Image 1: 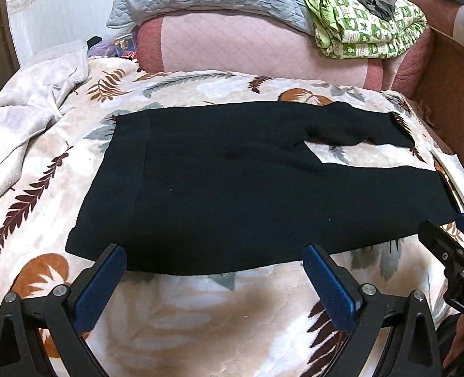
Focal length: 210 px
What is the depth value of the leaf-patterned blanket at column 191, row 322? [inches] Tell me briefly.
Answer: Maybe 5.5 inches.
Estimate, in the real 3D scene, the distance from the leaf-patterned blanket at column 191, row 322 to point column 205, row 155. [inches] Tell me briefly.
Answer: ~7.1 inches
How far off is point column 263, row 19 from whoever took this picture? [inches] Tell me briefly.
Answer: Depth: 17.1 inches.
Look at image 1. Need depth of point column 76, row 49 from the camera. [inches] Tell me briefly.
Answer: About 17.7 inches from the camera.
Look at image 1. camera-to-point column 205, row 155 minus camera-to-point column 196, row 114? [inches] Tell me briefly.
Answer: Approximately -2.3 inches.
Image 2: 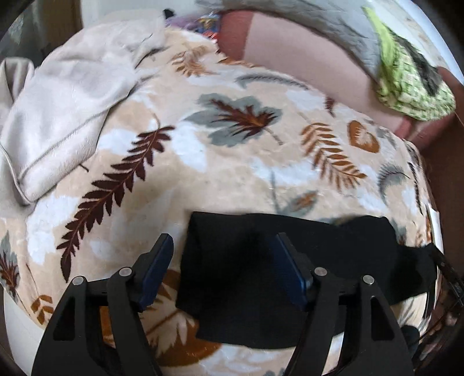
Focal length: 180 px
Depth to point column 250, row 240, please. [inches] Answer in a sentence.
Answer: It's about 5.8 inches away.
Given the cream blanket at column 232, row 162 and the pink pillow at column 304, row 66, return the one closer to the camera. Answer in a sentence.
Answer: Pretty sure it's the cream blanket.
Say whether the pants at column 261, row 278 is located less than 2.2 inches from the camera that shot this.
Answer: Nope.
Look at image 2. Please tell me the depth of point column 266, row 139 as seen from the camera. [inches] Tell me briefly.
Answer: Looks like 10.0 inches.
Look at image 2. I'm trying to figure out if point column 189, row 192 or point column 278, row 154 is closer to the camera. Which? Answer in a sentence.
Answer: That's point column 189, row 192.
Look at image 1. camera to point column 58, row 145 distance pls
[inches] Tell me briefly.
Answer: Maybe 10.0 inches.
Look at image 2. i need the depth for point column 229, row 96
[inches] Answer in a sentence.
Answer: The depth is 11.1 inches.
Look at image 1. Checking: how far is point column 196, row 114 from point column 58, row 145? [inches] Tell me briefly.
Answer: 9.6 inches
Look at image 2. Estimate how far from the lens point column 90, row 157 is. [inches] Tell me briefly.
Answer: Close to 6.8 inches.
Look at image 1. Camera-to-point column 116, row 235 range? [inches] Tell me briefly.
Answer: 6.8 inches from the camera.
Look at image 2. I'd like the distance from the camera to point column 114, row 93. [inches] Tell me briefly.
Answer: About 6.8 inches from the camera.
